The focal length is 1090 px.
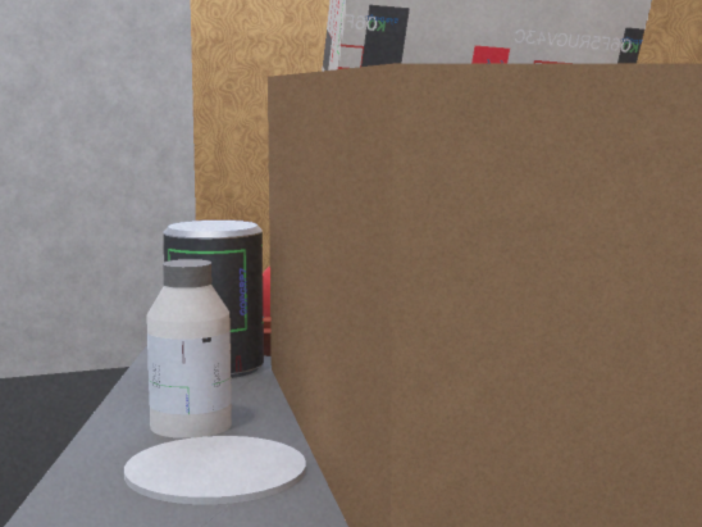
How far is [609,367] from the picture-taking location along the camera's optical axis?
448mm

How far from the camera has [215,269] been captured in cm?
78.8

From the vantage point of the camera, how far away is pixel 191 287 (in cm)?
66.6

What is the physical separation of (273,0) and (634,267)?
886 mm

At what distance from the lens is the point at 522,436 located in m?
0.446

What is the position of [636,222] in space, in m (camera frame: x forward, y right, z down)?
(0.441, 0.114, -0.016)

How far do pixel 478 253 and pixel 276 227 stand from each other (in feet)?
1.192

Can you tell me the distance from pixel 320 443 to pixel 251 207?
2.316 ft

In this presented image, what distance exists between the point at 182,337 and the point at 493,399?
27.0 centimetres

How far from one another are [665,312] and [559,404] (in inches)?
2.27

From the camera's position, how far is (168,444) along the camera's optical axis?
2.116ft

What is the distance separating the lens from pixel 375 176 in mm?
447

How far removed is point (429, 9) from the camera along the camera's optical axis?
2.271ft

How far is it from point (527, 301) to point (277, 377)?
15.27 inches

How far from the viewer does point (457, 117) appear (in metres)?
0.420

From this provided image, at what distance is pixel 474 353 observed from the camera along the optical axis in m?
0.436

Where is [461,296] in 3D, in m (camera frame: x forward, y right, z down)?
(0.431, 0.044, 0.013)

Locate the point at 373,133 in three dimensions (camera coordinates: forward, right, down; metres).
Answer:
(0.450, 0.009, -0.053)
